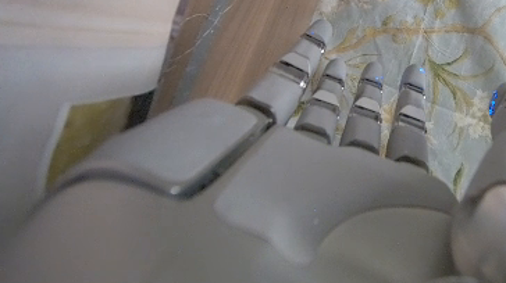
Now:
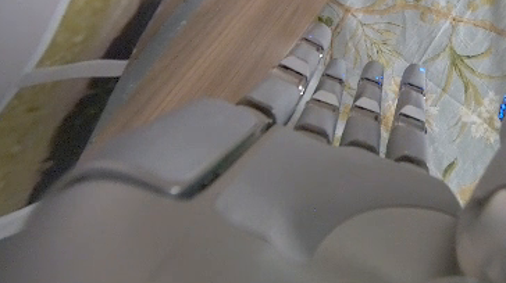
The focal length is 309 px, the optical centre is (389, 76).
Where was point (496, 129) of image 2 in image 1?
[490, 125]
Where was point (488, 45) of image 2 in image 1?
[464, 46]
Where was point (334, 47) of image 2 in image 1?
hidden
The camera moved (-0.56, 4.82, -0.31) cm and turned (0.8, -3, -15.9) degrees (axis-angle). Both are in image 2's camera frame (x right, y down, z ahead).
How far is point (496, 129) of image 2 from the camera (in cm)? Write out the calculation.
In image 1: (490, 125)
Lens distortion: small
Without the rotation = (490, 125) rotated by (-0.8, 3, 15.9) degrees = (490, 159)
Shift in y = 159 - 129 = 30 px
Pixels from centre = 159 - 76 = 83 px
Depth = (focal length × move down - pixels from centre × move ahead) / shift = (309 × 4.82 - 83 × (-0.31)) / 30 = (1489.38 - (-25.73)) / 30 = 1515.11 / 30 = 50.5 cm
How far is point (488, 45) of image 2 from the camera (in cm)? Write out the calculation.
In image 1: (464, 46)
Lens distortion: small
Without the rotation = (464, 46) rotated by (-0.8, 3, 15.9) degrees = (486, 74)
Shift in y = 74 - 45 = 29 px
Pixels from centre = 74 - 76 = -2 px
Depth = (focal length × move down - pixels from centre × move ahead) / shift = (309 × 4.82 - (-2) × (-0.31)) / 29 = (1489.38 - 0.62) / 29 = 1488.76 / 29 = 51.3 cm
